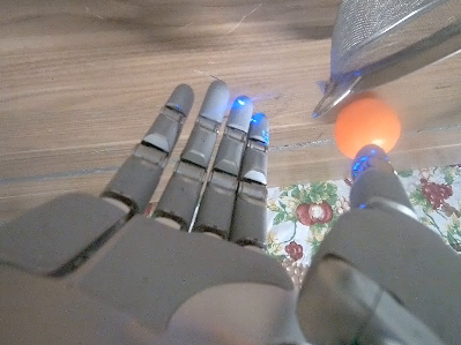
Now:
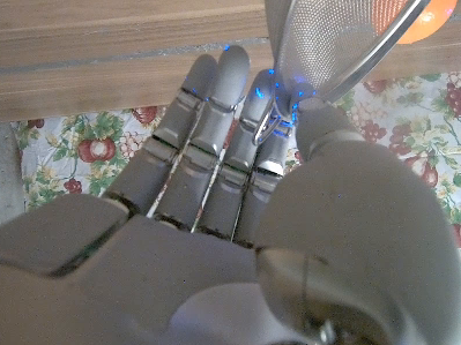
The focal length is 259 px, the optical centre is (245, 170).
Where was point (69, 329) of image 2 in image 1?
on the gripper
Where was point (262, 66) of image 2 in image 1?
hidden
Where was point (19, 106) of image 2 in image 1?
[17, 207]
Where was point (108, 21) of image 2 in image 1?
[115, 143]
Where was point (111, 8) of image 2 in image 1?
[119, 135]
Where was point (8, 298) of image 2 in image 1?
on the gripper
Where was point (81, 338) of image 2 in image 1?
on the gripper
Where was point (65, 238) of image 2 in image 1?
on the gripper
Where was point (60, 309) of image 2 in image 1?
on the gripper
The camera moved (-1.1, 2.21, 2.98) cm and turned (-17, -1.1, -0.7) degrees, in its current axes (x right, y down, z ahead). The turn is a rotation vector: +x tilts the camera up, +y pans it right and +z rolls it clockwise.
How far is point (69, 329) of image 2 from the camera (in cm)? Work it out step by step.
Match in image 1: it moves with the camera, so can't triangulate
Depth ≈ 4.9 cm
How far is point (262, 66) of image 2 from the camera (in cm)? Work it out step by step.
Match in image 1: hidden, so can't triangulate
Depth ≈ 47.9 cm
